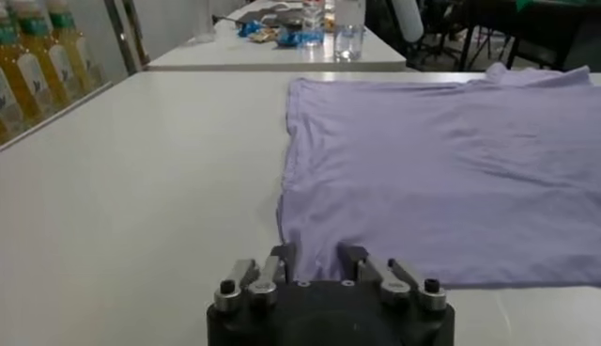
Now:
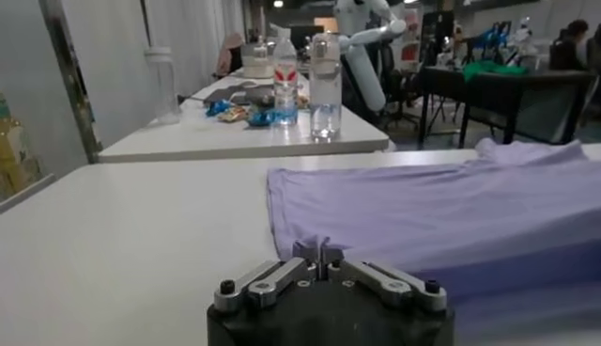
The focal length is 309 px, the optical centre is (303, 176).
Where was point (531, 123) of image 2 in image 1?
[584, 61]
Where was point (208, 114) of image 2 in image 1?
[239, 34]
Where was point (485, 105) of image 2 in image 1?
[534, 39]
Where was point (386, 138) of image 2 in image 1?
[403, 60]
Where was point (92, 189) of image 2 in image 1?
[148, 89]
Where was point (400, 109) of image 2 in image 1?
[441, 43]
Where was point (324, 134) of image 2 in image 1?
[345, 55]
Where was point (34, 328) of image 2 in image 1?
[130, 162]
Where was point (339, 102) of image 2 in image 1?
[362, 24]
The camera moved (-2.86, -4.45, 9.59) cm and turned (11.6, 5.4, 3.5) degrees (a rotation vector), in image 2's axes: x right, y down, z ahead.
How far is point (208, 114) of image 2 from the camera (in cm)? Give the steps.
Same point in image 1: (239, 34)
Lens distortion: small
With the camera's turn undone = (239, 34) rotated by (-11.6, -5.4, -3.5) degrees = (207, 106)
Shift in y = 106 - 114 = -8 px, too small to triangulate
Depth by eye: about 92.2 cm
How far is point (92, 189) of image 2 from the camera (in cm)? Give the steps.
Same point in image 1: (148, 89)
Lens distortion: small
With the camera's turn undone = (148, 89) rotated by (-11.6, -5.4, -3.5) degrees = (112, 161)
Shift in y = 161 - 189 = -28 px
Pixels from centre = 161 - 176 = -15 px
Depth = (focal length * move down - pixels from centre * move ahead) / shift = (309 * (-4.45) - (-15) * 9.59) / (-28) = (-1375.05 - (-143.85)) / (-28) = -1231.2 / (-28) = 44.0 cm
